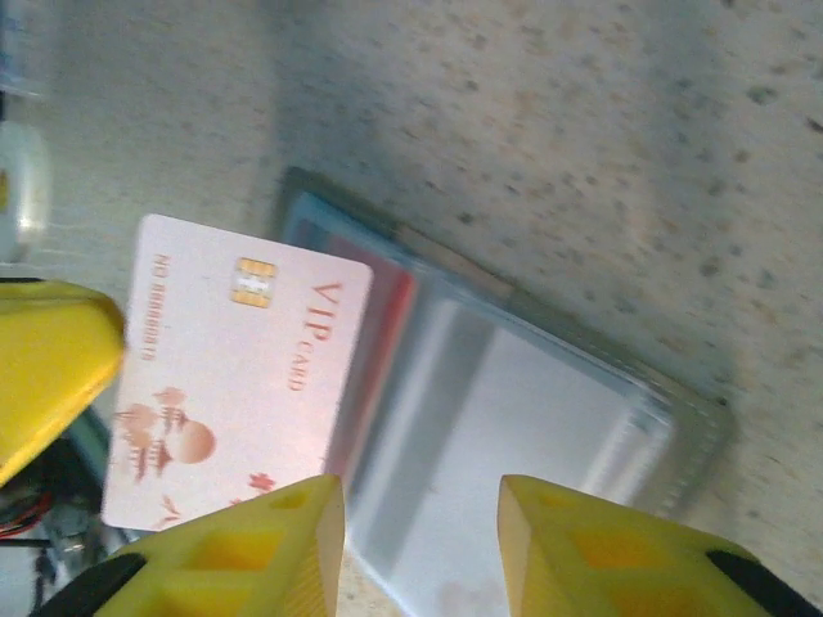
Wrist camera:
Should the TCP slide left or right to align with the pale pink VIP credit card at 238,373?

left

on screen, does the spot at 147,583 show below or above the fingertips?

below

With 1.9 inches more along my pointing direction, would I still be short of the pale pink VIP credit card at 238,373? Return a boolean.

false

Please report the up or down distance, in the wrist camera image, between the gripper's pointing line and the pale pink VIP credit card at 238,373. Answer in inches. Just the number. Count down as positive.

-0.1

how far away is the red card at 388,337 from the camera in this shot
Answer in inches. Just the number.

5.7

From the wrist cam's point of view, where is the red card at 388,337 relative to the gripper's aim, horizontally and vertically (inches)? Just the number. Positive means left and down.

0.3, -0.1

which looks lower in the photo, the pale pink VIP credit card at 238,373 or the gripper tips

the gripper tips

